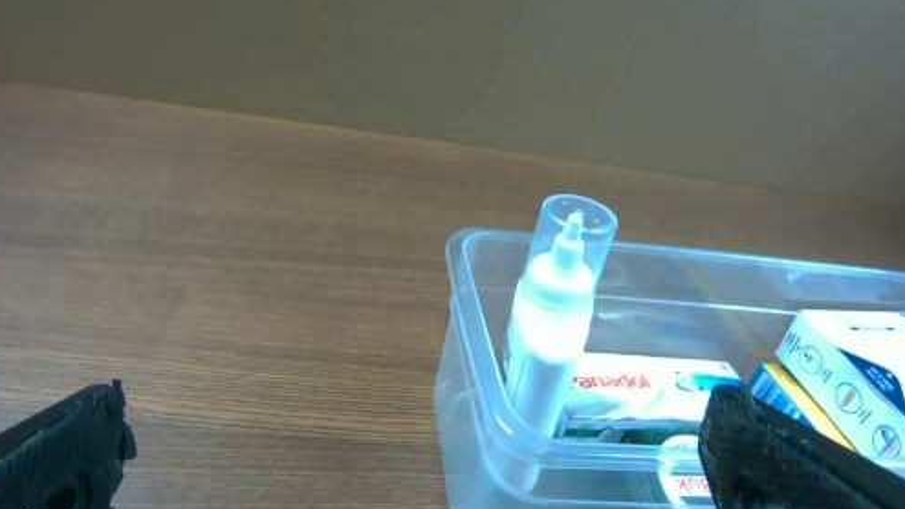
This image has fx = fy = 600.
> Does the container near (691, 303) lie closer than 6.7 in to the tips of the claw?
nope
